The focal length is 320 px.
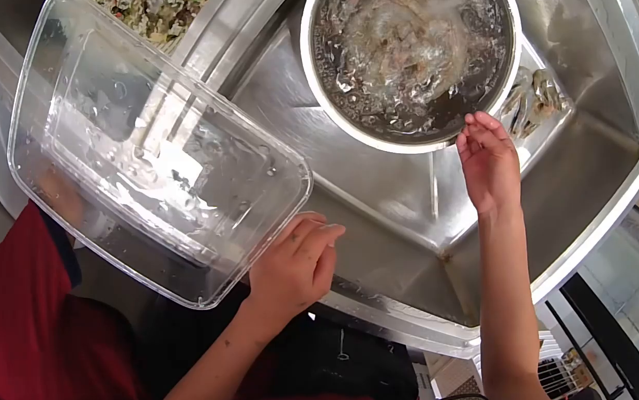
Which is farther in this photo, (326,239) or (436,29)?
(436,29)

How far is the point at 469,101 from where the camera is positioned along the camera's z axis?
1.207ft

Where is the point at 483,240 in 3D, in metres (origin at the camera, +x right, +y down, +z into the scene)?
(0.181, 0.050, 0.321)

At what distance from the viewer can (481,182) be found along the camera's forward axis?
0.323 m

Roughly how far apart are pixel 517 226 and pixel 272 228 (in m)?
0.253

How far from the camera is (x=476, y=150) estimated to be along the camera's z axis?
14.11 inches

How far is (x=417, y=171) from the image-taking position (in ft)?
1.791

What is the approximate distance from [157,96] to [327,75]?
0.645 ft

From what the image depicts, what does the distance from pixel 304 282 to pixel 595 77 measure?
22.87 inches

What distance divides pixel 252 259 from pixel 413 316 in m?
0.258

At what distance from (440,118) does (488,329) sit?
0.899ft

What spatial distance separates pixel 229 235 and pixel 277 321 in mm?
97

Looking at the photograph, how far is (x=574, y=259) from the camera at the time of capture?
378 millimetres

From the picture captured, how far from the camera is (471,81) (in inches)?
13.95

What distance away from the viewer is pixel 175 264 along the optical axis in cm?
31.7

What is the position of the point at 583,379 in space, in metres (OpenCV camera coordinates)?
(2.897, 2.265, 2.260)

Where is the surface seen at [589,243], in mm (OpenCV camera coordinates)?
(419, 87, 364)

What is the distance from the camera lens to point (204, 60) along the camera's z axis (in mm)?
215

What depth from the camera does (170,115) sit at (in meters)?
0.237
